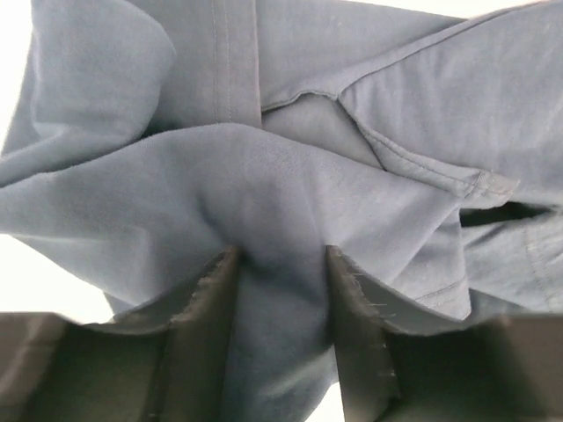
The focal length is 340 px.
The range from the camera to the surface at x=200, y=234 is 14 cm.
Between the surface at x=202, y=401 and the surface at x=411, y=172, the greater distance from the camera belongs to the surface at x=411, y=172.
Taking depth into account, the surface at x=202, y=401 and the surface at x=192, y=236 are 7 cm apart.
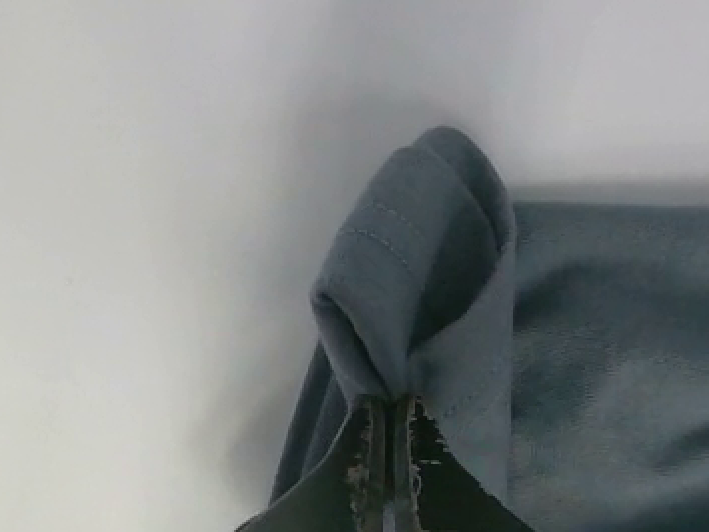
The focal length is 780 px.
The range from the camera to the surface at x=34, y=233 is 18 cm.
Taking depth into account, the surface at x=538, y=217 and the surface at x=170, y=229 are 8 cm apart.
